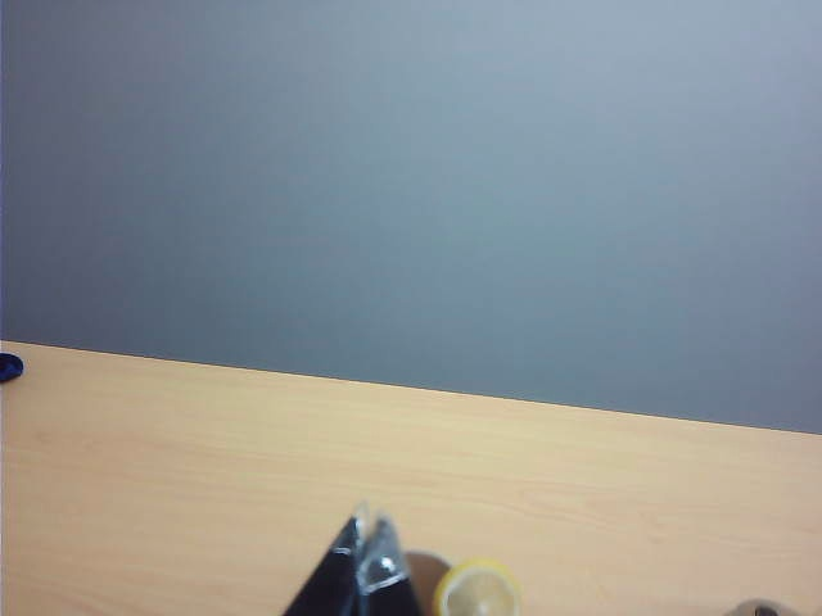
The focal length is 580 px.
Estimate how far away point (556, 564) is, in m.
0.50
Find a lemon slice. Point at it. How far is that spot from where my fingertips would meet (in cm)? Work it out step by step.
Where the fingertips would meet: at (365, 543), depth ≈ 9.5 cm
Lemon slice: at (478, 593), depth ≈ 33.6 cm
Ahead = object depth − fingertip depth = 33.6 − 9.5 = 24.1 cm
Right of the fingertips ≈ 4.2 cm
Down from the fingertips ≈ 12.5 cm
Total distance = √(ahead² + right² + down²) = √(24.1² + 4.2² + 12.5²) = 27.5 cm
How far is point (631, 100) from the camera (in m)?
0.61
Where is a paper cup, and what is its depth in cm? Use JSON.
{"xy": [424, 569], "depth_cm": 37.2}
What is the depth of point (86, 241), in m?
0.72
